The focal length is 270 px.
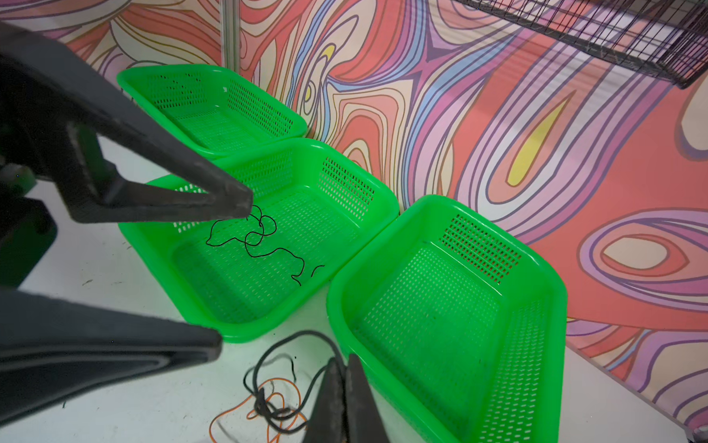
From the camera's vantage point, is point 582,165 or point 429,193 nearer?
point 582,165

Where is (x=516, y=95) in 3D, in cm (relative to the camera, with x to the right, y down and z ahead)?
(25.5, -18.7, 43.2)

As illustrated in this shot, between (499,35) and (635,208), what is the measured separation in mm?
310

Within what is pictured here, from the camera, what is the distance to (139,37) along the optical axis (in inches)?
21.49

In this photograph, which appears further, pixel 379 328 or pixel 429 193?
pixel 429 193

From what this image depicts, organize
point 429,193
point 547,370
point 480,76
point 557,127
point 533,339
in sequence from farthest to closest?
point 429,193 > point 480,76 > point 557,127 > point 533,339 > point 547,370

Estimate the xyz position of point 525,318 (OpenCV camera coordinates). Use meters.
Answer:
(0.275, 0.146, 0.445)

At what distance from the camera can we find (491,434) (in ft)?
1.055

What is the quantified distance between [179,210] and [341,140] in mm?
568

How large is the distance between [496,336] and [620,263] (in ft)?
0.714

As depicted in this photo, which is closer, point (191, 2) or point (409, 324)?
point (409, 324)

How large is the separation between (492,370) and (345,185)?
379 millimetres

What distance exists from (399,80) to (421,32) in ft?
0.265

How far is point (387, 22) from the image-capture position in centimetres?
49.2

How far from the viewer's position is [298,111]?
68.4cm

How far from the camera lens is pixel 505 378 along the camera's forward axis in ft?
1.230

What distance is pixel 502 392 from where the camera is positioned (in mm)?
359

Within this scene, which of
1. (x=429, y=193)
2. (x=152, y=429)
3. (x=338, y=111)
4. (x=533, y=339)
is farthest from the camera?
(x=338, y=111)

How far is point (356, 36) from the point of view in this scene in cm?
53.3

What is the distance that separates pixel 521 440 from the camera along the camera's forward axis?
0.938 ft

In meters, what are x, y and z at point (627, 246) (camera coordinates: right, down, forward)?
(0.414, 0.034, 0.427)

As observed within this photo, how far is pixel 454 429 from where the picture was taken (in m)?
0.341

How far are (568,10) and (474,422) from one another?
0.520 metres
